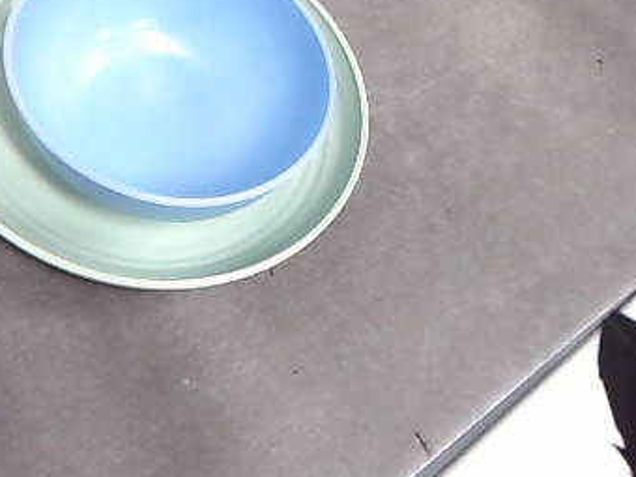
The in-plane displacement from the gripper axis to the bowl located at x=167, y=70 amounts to 0.060 m to the left and 0.042 m down.
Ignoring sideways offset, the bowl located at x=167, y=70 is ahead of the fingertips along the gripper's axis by 0.290 m.
